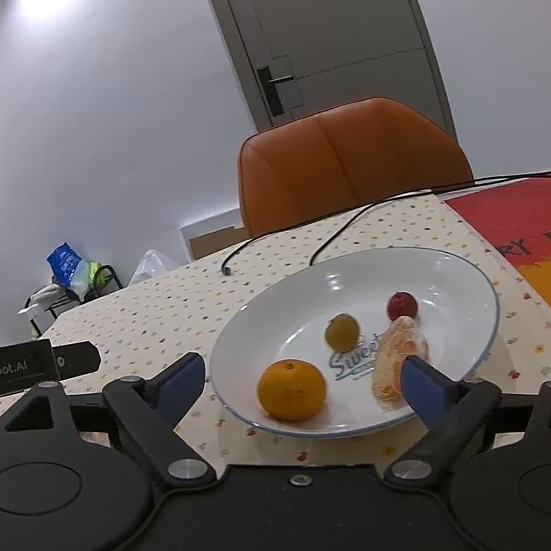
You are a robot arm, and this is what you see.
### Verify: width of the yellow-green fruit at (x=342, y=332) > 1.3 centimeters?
Yes

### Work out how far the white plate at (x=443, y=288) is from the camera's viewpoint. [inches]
11.3 inches

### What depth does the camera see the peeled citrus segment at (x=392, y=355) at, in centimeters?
24.0 centimeters

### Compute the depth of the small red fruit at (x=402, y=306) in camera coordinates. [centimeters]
28.6 centimeters

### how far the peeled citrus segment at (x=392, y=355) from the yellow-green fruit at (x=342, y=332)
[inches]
1.9 inches

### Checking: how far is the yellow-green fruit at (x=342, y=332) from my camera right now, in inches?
11.0 inches

